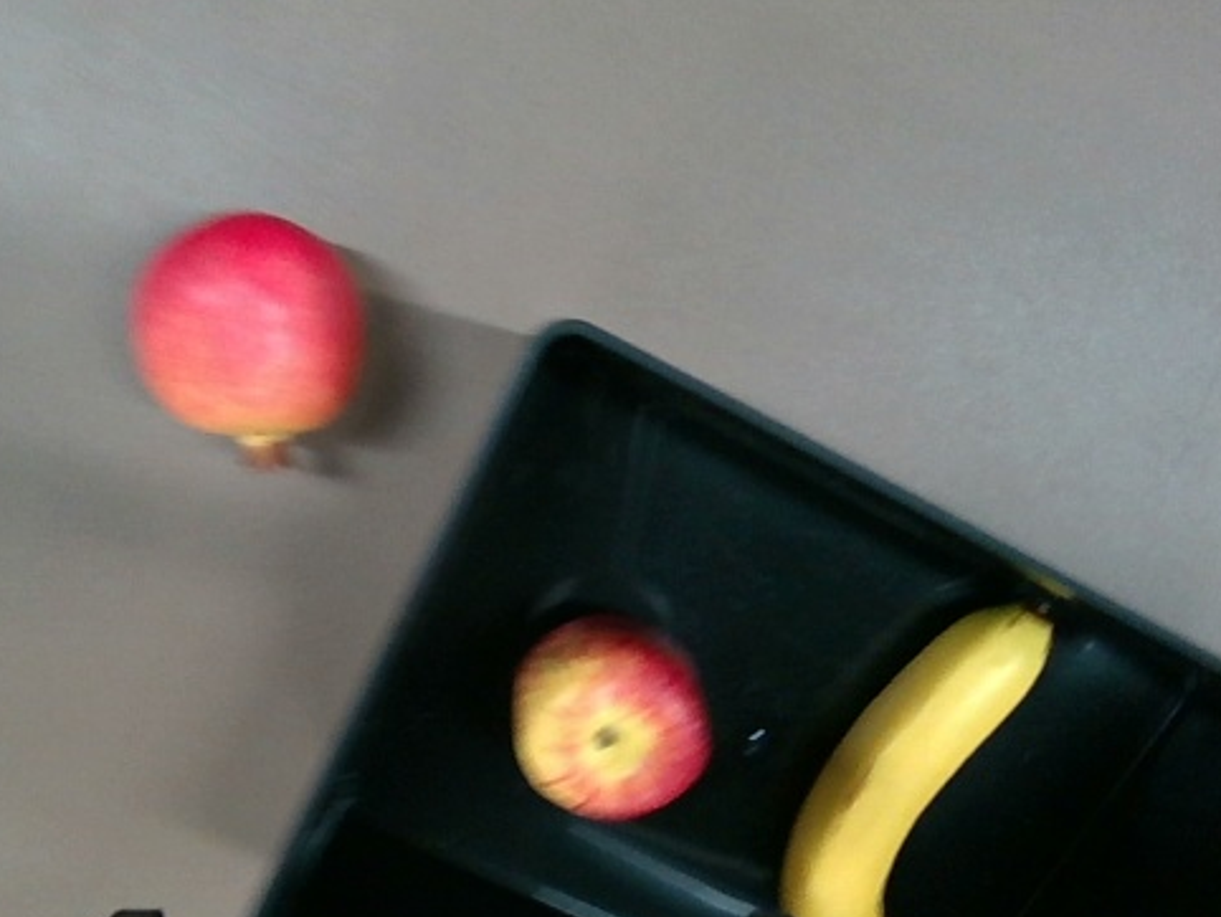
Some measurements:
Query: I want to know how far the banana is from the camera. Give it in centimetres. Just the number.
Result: 37.0
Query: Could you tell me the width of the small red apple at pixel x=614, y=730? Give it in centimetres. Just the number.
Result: 7.1
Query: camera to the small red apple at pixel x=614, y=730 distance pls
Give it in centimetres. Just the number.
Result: 34.8
